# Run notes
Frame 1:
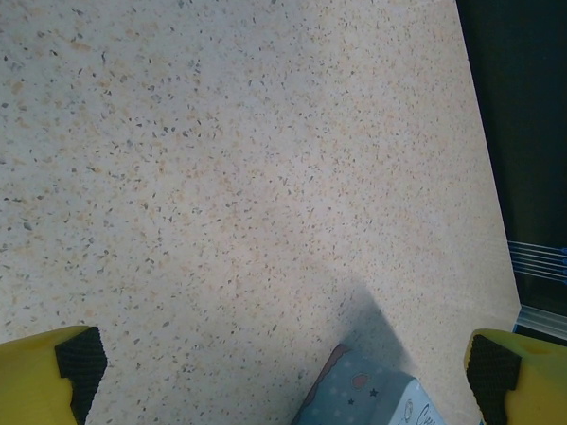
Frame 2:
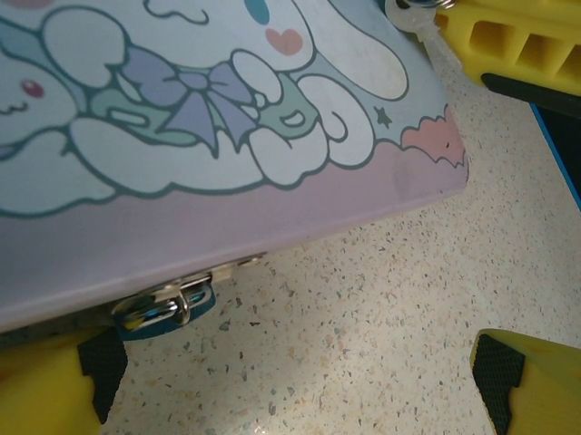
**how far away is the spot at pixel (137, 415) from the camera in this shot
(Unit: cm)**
10.1

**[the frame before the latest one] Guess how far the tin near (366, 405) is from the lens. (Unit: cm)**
30.0

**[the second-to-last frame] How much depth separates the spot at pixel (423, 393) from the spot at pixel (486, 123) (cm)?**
23.5

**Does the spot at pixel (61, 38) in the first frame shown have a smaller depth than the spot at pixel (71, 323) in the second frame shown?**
no

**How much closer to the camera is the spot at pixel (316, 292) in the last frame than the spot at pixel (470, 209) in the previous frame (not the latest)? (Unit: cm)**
39.2

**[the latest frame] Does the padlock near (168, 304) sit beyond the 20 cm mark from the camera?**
no

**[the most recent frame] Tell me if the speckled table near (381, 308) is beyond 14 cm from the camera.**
yes

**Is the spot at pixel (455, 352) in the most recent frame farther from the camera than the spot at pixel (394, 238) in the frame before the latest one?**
no

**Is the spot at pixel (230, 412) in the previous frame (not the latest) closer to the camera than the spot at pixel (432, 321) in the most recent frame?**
no

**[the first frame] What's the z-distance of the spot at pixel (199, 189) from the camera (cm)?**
22.2

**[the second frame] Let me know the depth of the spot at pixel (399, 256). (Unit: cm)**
19.4

